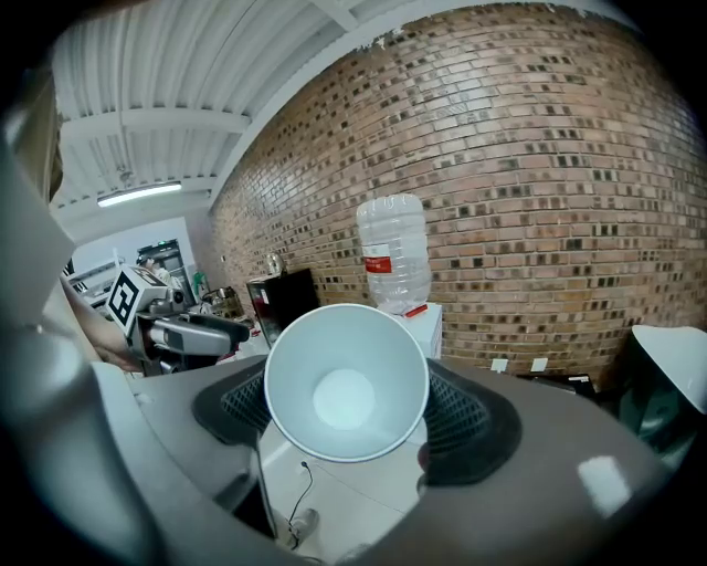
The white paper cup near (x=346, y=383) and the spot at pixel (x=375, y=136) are 106 cm apart.
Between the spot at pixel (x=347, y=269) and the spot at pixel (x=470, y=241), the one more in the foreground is the spot at pixel (x=470, y=241).
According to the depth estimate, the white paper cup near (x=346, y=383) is 10 cm from the camera.
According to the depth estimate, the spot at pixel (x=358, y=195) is 92 cm from the camera.
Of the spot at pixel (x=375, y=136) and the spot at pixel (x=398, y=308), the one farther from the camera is the spot at pixel (x=375, y=136).
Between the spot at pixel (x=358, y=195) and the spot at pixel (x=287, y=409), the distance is 102 cm.
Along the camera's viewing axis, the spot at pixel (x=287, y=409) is 7 cm out.
